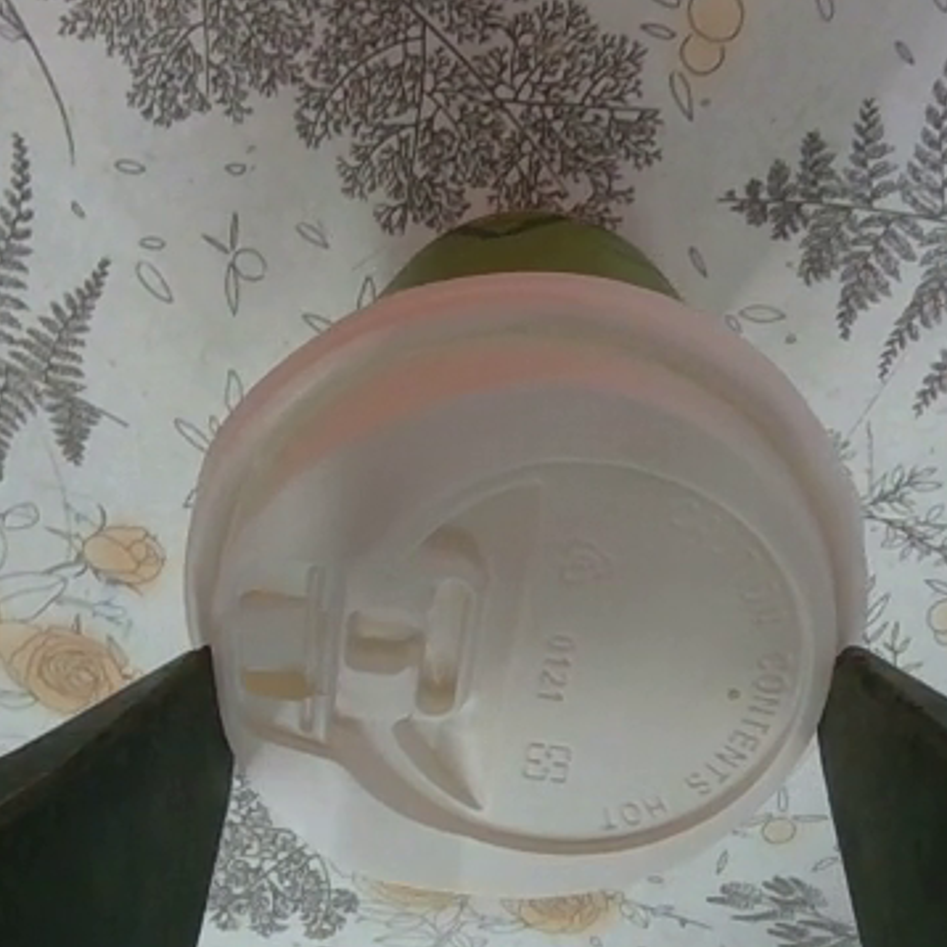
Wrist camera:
Prompt: What does the white plastic lid at column 525, row 546 measure across?
Response: 8.2 centimeters.

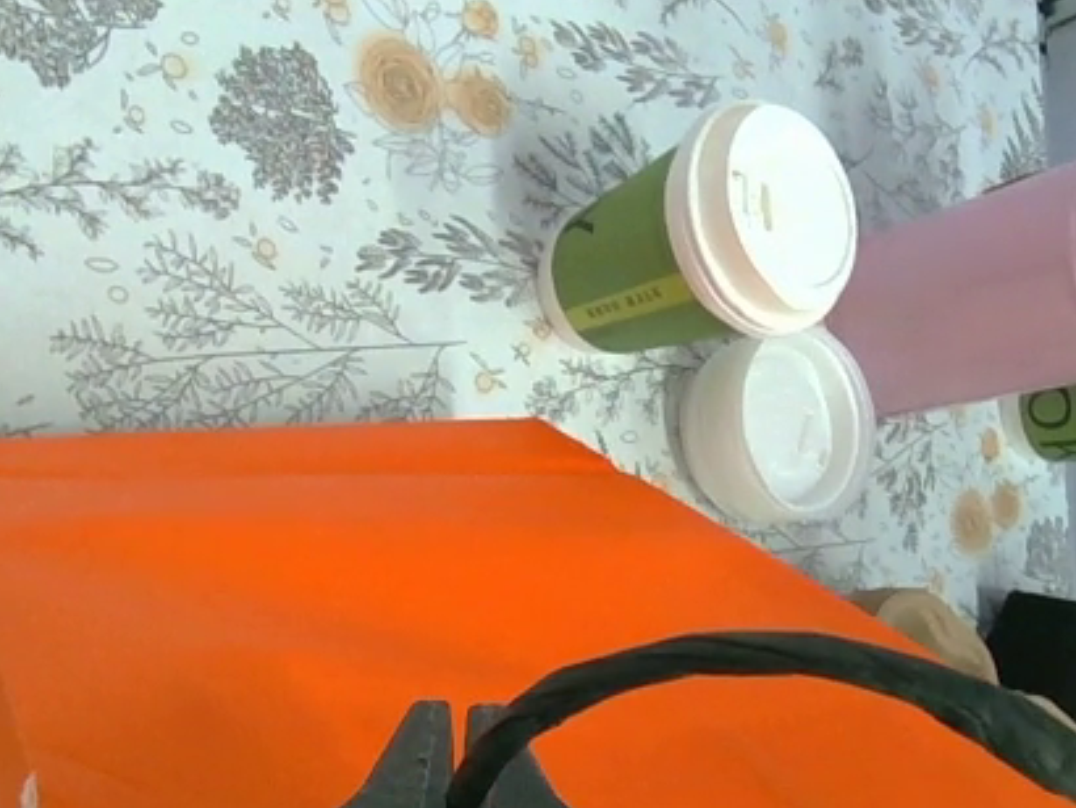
Prompt: What does the cup at column 704, row 255 measure across?
Response: 7.4 centimeters.

